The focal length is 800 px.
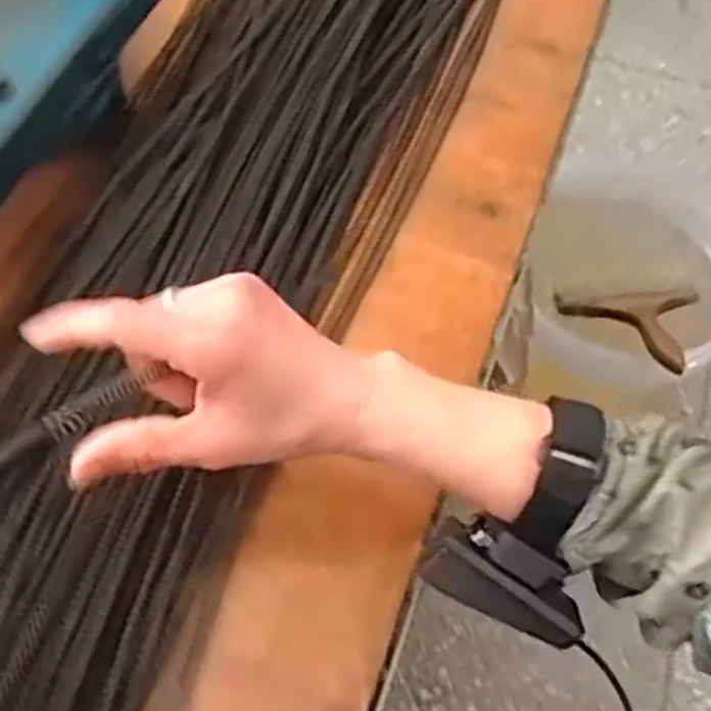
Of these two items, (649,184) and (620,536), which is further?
(649,184)

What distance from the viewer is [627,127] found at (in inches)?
62.60

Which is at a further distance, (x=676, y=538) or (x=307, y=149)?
(x=307, y=149)

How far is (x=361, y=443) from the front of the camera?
34.5 cm

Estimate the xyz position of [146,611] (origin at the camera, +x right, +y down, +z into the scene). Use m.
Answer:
(-0.102, 0.124, 0.382)

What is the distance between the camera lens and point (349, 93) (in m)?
0.549

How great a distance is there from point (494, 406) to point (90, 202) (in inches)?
11.64

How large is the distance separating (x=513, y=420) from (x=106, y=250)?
272mm

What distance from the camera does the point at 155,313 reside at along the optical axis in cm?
31.4

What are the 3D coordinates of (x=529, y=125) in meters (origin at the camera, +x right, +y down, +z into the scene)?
(0.120, -0.161, 0.569)

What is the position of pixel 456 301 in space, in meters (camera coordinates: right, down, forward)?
(0.060, -0.033, 0.495)

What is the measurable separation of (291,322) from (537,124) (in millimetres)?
306

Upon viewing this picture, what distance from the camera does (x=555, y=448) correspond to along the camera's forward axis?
348 mm

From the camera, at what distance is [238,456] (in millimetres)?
333

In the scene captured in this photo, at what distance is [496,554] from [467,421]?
58mm

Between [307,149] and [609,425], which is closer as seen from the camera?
[609,425]

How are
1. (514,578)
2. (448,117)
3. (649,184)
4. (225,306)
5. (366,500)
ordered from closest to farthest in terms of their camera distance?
(225,306) < (514,578) < (366,500) < (448,117) < (649,184)

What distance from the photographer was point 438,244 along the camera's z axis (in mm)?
518

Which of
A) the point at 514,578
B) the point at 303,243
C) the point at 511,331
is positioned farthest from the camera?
the point at 511,331

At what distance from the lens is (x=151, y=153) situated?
1.696 ft

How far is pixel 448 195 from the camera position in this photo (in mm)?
537

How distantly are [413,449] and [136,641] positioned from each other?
0.534 feet

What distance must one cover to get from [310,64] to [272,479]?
294mm
